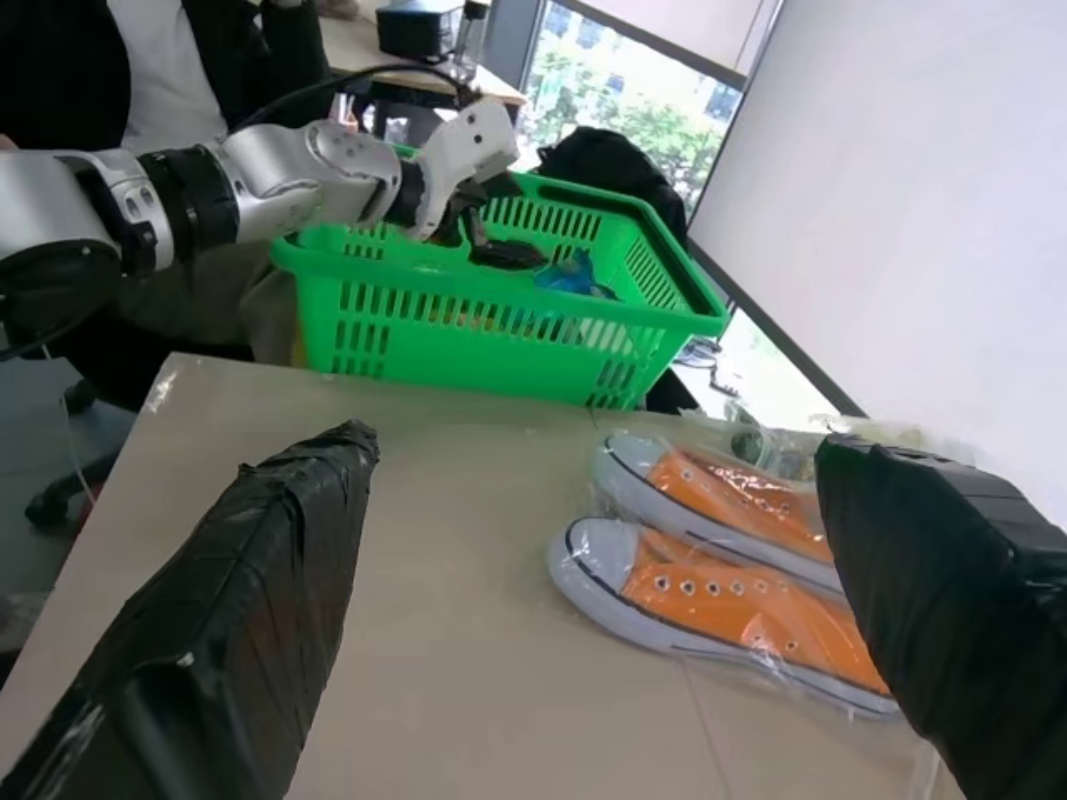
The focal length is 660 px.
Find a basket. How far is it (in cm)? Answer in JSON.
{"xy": [394, 307], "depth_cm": 51.7}
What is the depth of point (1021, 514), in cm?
7.0
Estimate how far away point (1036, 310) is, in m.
0.673
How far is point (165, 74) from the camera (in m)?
0.936
